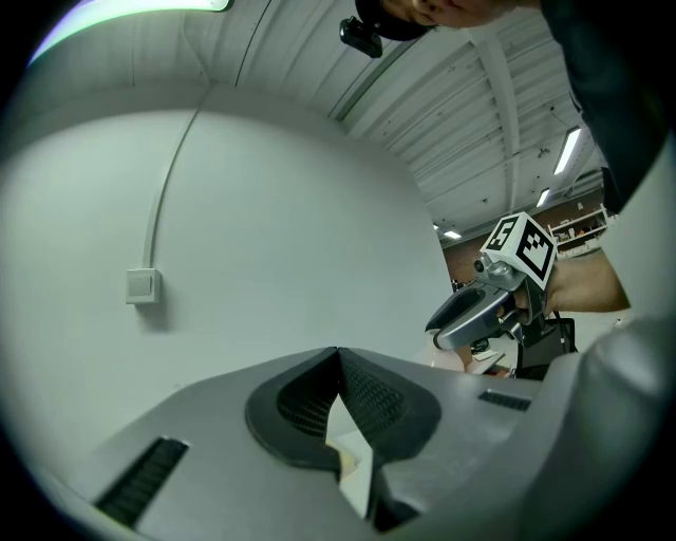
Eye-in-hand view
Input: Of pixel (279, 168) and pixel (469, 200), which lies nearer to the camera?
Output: Pixel (279, 168)
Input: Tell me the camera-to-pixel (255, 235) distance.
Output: 50.7 cm
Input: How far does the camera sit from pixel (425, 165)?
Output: 186.8 cm
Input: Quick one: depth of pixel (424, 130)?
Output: 130.3 cm
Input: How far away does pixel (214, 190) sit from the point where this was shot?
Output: 45.1 cm
